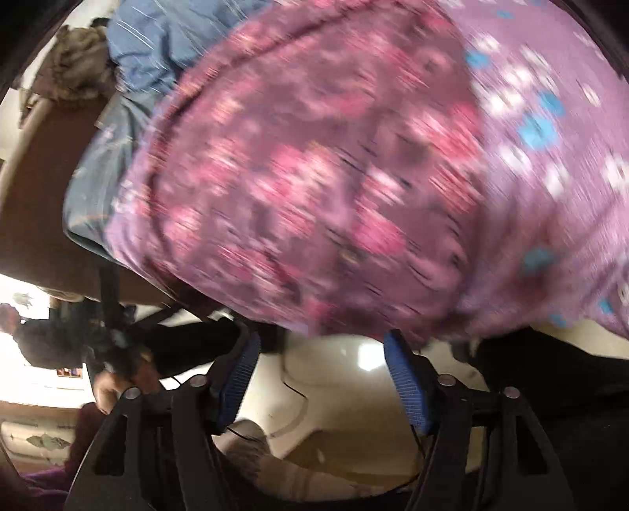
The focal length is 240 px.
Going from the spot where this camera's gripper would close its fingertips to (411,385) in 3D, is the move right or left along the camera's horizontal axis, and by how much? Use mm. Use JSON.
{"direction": "right", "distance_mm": 34}

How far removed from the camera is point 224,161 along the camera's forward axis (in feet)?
0.593

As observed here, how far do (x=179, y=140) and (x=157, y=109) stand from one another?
36.8cm

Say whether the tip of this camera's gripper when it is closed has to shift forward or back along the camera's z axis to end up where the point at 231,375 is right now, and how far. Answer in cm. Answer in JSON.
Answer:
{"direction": "back", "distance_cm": 4.9}

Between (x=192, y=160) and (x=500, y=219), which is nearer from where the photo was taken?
(x=500, y=219)

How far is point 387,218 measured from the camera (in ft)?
0.406

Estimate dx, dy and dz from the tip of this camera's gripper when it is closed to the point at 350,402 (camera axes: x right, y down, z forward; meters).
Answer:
(0.069, 0.268, 0.364)

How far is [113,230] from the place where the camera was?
323 mm

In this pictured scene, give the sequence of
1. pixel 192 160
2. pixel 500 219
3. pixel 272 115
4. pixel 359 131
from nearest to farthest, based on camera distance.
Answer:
1. pixel 500 219
2. pixel 359 131
3. pixel 272 115
4. pixel 192 160

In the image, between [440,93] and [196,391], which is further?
[440,93]

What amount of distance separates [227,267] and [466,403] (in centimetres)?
20.0

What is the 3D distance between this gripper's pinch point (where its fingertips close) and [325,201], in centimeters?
7.7

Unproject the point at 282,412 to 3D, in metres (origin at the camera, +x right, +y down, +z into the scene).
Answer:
(-0.100, 0.386, 0.566)

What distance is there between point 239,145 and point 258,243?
8.4cm

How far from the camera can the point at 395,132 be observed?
0.369ft

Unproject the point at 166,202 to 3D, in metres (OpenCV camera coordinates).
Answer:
(-0.173, -0.076, 0.228)

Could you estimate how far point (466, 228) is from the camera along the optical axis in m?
0.104

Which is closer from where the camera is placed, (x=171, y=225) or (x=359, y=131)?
(x=359, y=131)

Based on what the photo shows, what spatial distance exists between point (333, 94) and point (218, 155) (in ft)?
0.372

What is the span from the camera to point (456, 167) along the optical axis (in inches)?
3.91

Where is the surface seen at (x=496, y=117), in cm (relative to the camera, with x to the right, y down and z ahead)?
(9.2, -7.9, 8.2)

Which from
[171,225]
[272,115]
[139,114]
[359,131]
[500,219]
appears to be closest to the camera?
[500,219]

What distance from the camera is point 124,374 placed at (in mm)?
198

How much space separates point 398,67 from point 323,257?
135 mm

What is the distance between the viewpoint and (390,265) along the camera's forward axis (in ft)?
0.434

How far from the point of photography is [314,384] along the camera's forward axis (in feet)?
1.796

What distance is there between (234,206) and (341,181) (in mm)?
95
